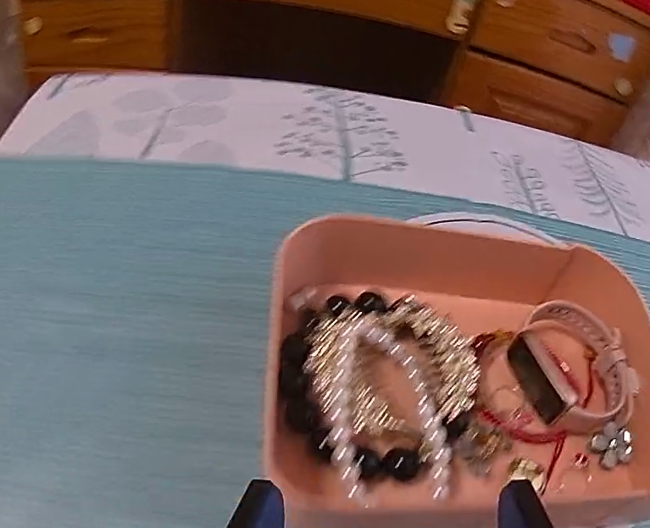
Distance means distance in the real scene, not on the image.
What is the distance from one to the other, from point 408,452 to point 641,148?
0.865 metres

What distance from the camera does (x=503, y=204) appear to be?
33.3 cm

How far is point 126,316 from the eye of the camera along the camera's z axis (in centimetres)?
23.1

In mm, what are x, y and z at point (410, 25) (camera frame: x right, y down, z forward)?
(128, -401, 800)

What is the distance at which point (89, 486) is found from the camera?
0.176 metres

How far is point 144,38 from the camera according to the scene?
2.755 feet

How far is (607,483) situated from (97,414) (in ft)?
0.753

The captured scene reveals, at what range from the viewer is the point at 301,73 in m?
0.890

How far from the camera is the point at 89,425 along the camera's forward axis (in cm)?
19.3

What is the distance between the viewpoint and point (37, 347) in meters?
0.212

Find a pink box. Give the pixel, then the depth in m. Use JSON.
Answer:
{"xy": [610, 300], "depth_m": 0.239}

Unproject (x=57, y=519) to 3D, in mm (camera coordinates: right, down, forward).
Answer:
(-107, 91, 164)

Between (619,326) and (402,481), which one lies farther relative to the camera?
(619,326)

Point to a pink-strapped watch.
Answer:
[563,372]

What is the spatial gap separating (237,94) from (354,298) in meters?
0.203

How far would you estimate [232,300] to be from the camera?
0.246m

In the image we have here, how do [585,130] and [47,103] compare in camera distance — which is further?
[585,130]

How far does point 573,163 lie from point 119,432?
38.2 cm

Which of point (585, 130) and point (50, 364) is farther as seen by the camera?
point (585, 130)
